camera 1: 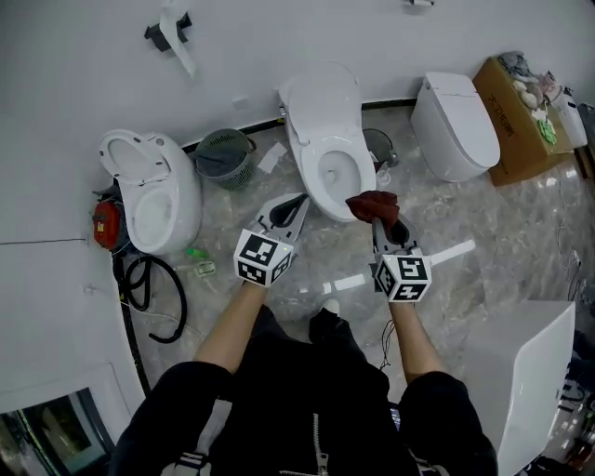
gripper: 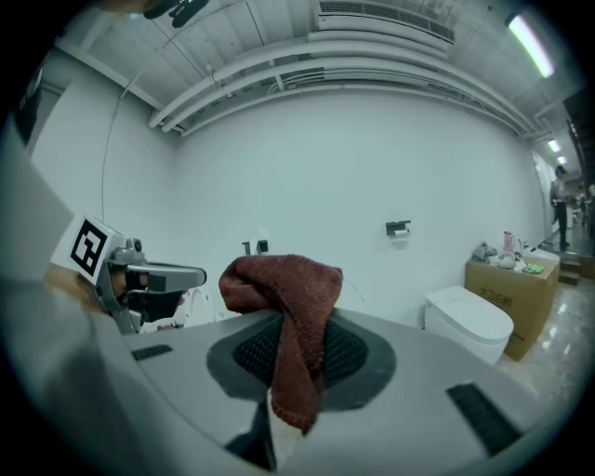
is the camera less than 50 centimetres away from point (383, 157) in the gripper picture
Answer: no
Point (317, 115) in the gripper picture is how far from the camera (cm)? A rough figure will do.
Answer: 106
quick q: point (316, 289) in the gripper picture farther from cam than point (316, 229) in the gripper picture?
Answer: no
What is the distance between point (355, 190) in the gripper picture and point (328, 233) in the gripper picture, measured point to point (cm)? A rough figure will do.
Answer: 41
